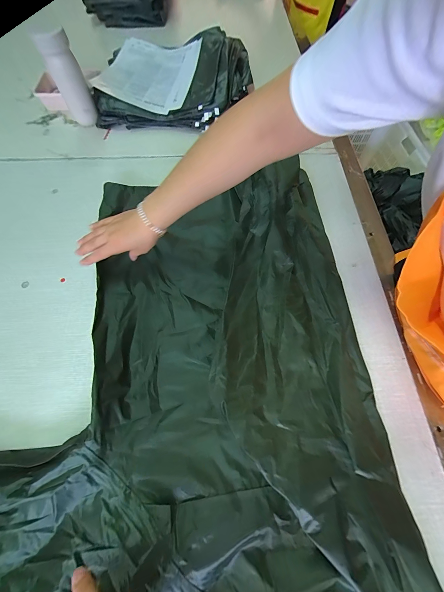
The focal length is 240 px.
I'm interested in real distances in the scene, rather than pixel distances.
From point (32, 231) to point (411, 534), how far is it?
0.791 meters

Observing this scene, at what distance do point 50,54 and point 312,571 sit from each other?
1006 millimetres

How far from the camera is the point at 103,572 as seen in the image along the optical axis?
289 mm

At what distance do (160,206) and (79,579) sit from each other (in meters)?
0.472

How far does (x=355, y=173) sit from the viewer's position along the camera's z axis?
57.7 centimetres

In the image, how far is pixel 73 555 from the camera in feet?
0.958

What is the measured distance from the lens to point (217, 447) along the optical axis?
348mm

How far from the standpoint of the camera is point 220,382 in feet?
1.106

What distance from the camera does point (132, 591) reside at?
0.278 metres

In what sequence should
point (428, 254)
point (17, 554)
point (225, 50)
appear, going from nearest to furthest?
1. point (428, 254)
2. point (17, 554)
3. point (225, 50)

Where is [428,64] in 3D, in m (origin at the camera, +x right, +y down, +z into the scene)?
(0.151, -0.169, 0.173)

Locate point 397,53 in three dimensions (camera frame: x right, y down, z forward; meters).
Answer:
(0.129, -0.178, 0.174)

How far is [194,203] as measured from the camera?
35.9 centimetres

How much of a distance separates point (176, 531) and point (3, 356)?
1.263 feet

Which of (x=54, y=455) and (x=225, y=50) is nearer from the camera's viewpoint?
(x=54, y=455)

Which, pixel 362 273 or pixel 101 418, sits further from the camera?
pixel 362 273

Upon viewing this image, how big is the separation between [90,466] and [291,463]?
271 mm

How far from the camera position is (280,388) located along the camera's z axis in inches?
14.52

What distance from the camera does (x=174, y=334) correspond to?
41.3cm

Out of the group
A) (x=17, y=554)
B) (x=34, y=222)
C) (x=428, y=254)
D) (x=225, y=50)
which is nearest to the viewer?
(x=428, y=254)

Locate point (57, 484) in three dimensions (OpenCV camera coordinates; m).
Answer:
(-0.214, 0.245, 0.307)

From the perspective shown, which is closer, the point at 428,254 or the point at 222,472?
the point at 428,254

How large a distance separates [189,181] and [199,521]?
1.486 feet
